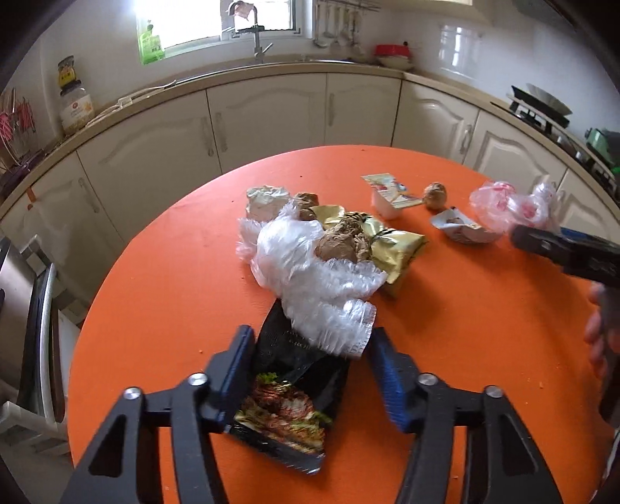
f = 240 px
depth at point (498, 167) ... 67.5 cm.
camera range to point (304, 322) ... 10.4 cm.
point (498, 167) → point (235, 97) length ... 94.1 cm.
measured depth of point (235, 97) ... 57.3 cm.
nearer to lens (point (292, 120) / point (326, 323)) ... Point (326, 323).
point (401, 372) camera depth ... 8.0 cm.
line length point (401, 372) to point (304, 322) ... 4.5 cm.
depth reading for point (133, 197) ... 58.7 cm.
